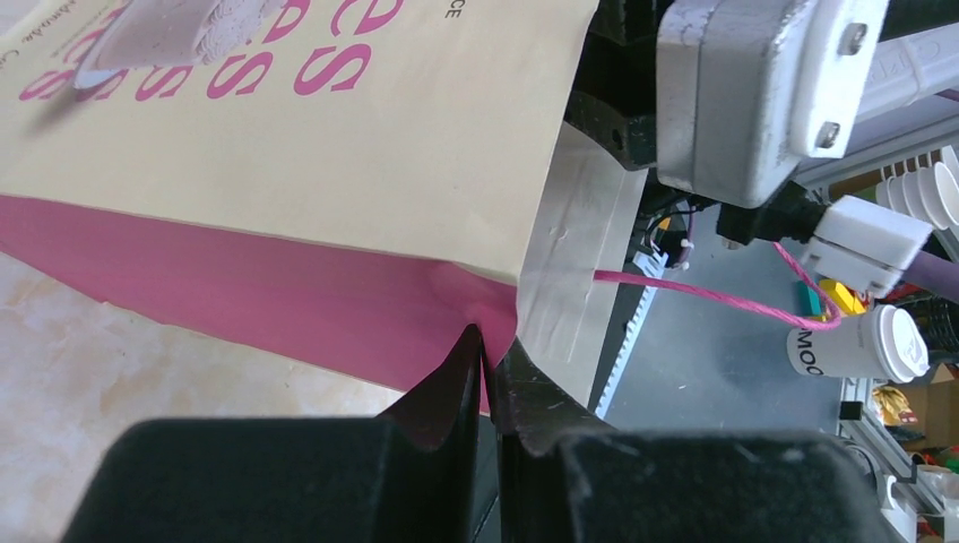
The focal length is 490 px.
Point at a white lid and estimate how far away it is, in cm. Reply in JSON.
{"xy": [904, 351], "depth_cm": 55.4}
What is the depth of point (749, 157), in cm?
9.8
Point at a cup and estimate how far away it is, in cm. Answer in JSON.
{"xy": [873, 350], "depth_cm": 55.4}
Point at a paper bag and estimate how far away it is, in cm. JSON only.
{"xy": [277, 195], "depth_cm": 11.2}
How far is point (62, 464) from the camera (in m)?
0.247
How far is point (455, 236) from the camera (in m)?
0.096
